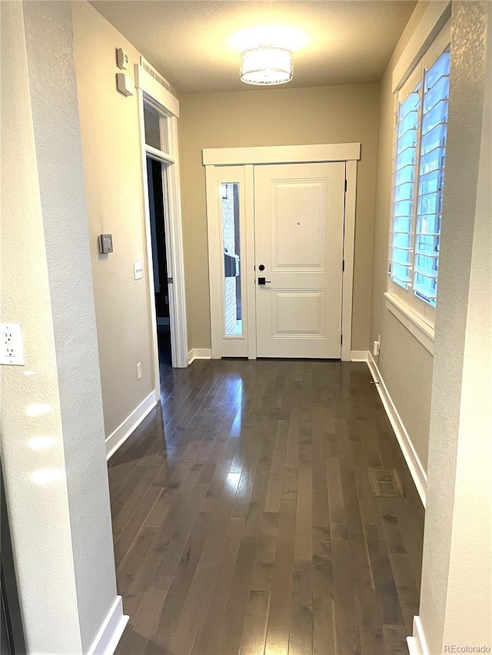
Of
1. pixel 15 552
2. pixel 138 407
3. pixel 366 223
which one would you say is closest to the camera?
pixel 15 552

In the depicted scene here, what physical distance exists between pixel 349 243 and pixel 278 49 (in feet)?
6.48

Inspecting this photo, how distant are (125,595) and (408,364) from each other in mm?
2034

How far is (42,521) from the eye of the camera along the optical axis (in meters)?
1.37

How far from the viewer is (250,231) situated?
484 centimetres

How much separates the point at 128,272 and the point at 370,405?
2.13 metres

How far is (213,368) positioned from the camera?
4.83 meters

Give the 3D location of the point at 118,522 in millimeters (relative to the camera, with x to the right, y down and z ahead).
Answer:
(-636, 970, 2322)

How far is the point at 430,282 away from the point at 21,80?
2066mm

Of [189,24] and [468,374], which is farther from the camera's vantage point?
[189,24]

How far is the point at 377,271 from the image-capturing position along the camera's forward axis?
436cm

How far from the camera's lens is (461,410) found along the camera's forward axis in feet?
3.94

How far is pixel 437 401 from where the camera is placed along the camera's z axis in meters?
1.42

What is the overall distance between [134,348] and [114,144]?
140cm

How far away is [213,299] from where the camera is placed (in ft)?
16.5

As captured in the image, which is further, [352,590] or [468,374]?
[352,590]

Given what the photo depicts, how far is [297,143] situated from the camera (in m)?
4.60

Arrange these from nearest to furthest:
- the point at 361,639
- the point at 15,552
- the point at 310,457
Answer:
the point at 15,552
the point at 361,639
the point at 310,457

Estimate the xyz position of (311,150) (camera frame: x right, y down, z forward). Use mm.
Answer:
(645, -1741, 4586)

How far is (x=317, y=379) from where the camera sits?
440 cm

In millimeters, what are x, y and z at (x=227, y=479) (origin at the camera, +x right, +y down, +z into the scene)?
(-109, 879, 2701)

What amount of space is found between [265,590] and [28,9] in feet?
6.75

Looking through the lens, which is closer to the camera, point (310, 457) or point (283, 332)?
point (310, 457)
